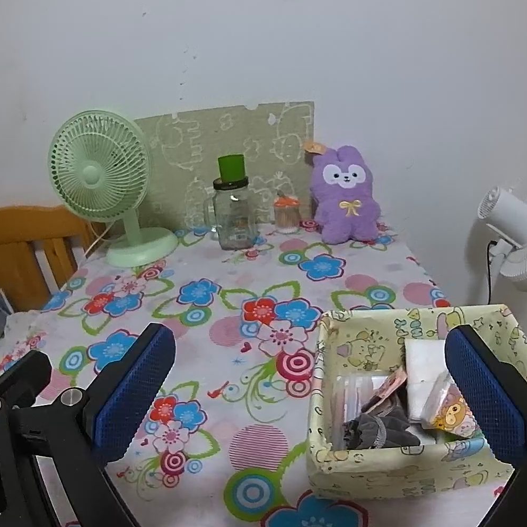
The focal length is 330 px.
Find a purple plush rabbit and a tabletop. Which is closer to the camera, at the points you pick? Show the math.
Purple plush rabbit: pixel (345, 195), depth ≈ 65.9 cm
Tabletop: pixel (217, 380), depth ≈ 34.5 cm
Comparison: 34.5 < 65.9
Answer: tabletop
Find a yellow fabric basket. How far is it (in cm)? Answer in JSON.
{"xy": [365, 470], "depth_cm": 16.2}
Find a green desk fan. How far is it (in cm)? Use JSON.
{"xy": [100, 173], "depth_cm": 48.0}
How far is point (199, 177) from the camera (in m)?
0.735
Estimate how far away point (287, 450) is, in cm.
26.1
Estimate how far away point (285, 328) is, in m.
0.433
